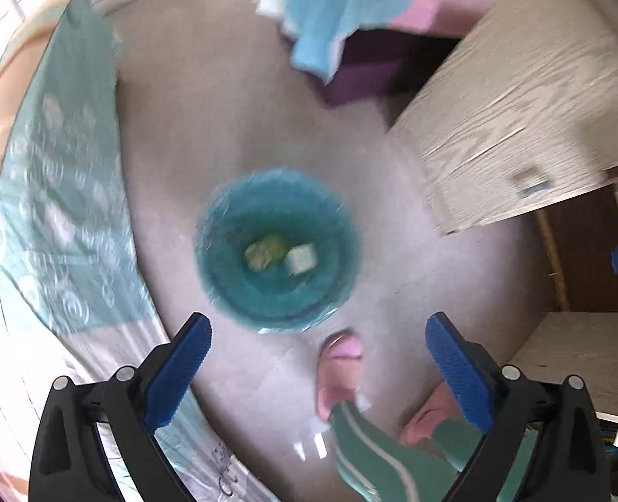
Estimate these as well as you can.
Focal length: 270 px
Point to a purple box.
[361, 69]

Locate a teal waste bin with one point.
[276, 248]

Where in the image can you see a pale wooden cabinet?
[532, 126]

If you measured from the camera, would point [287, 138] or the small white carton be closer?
The small white carton.

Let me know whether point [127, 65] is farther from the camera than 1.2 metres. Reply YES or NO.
NO.

